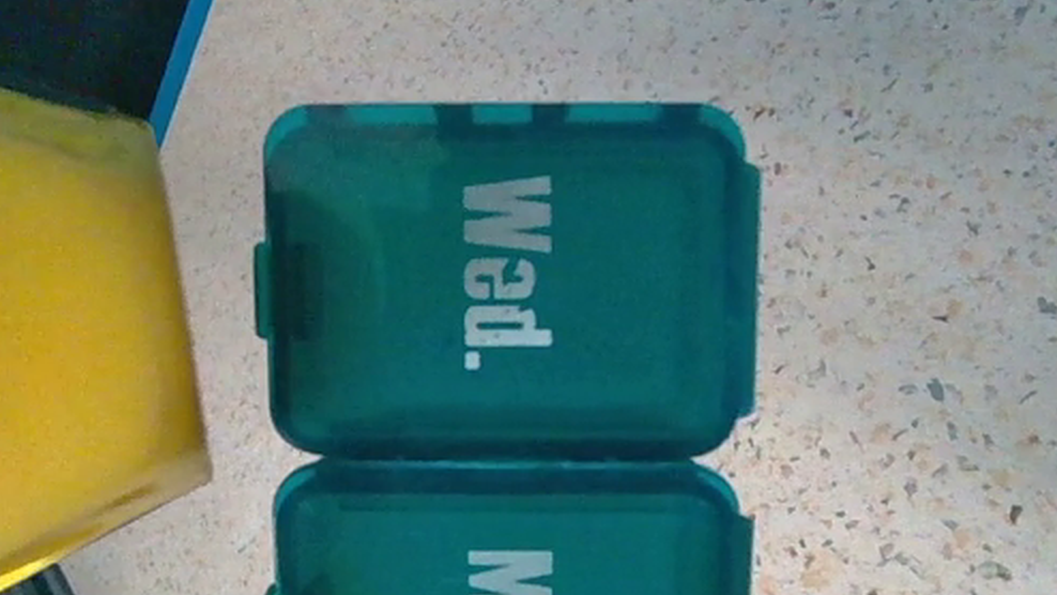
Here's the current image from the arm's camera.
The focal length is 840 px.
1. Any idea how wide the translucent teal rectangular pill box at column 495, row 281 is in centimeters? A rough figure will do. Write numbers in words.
three centimetres
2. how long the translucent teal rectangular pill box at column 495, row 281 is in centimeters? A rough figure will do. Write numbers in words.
four centimetres
